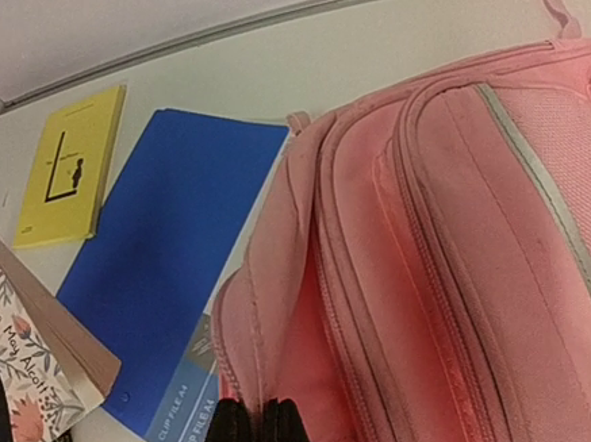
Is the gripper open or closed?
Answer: The gripper looks closed.
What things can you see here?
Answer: I can see a pink bag, a blue A4 clip file, a yellow book, a book with a floral cover and the tips of a black gripper.
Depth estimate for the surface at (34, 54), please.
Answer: 25.2 inches
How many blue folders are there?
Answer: Just one.
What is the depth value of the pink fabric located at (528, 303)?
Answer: 9.5 inches
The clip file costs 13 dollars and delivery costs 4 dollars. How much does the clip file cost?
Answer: The clip file costs 13 dollars.
